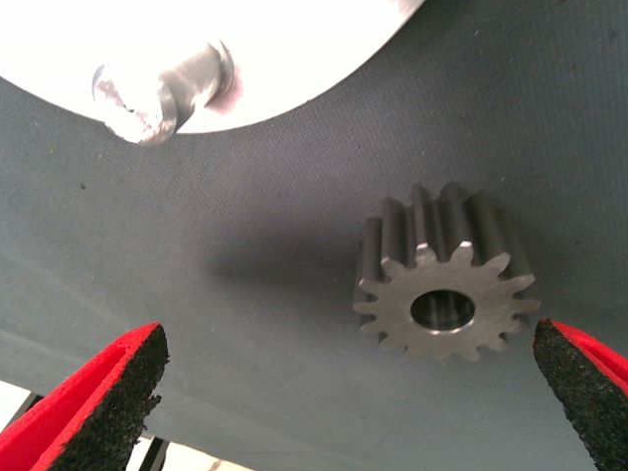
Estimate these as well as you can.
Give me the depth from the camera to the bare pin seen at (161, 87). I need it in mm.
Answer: The depth is 60 millimetres.
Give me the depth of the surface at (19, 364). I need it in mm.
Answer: The depth is 196 millimetres.
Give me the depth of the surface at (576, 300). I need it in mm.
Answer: The depth is 113 millimetres.
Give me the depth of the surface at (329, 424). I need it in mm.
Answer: The depth is 184 millimetres.
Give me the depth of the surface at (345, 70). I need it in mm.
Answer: The depth is 77 millimetres.
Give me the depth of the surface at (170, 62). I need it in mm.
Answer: The depth is 63 millimetres.
